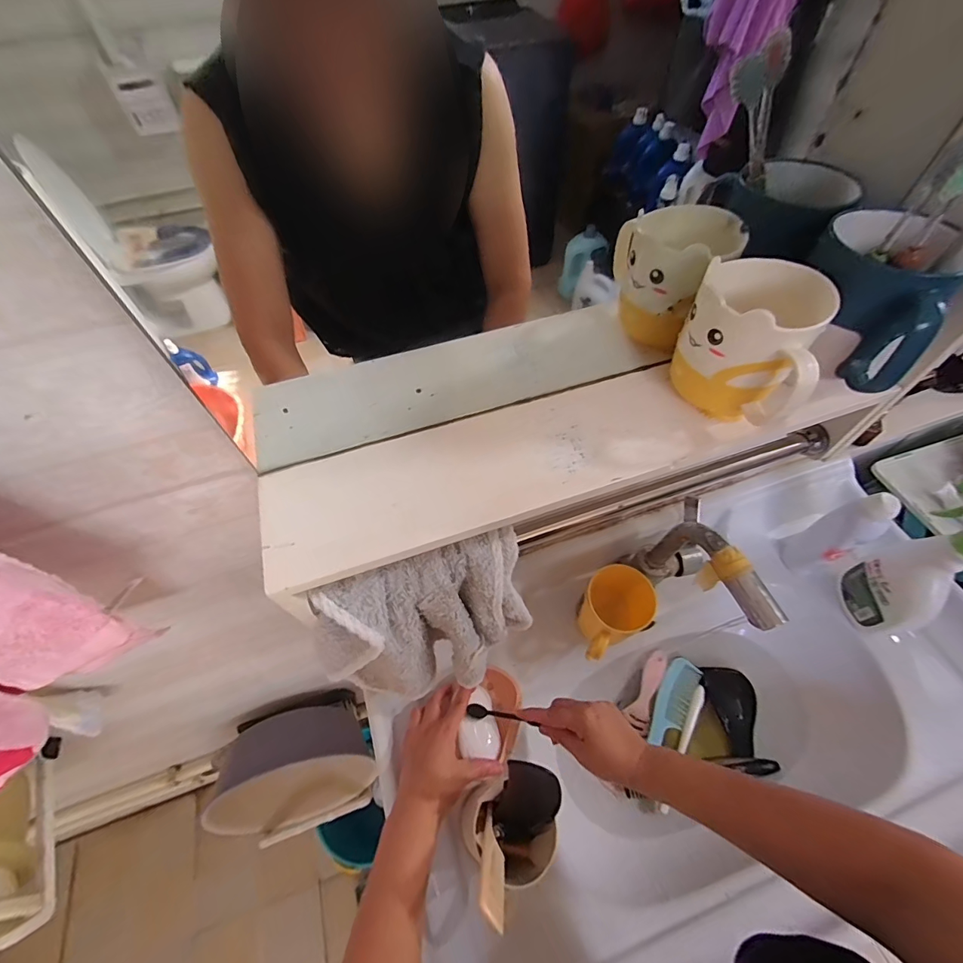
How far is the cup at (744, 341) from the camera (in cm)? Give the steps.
Endpoints: (776, 259), (729, 422)
Actual span ≈ 11.9 cm
Span in the image = √((776 − 729)² + (422 − 259)²) = 170 px
Focal length ≈ 420 px
Distance = focal length × actual span / span in the image = 420 × 11.9 / 170 = 29.4 cm
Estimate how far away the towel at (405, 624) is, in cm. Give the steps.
Endpoints: (321, 659), (521, 597)
Actual span ≈ 19.4 cm
Span in the image = √((521 − 321)² + (659 − 597)²) = 209 px
Distance = focal length × actual span / span in the image = 420 × 19.4 / 209 = 39.0 cm
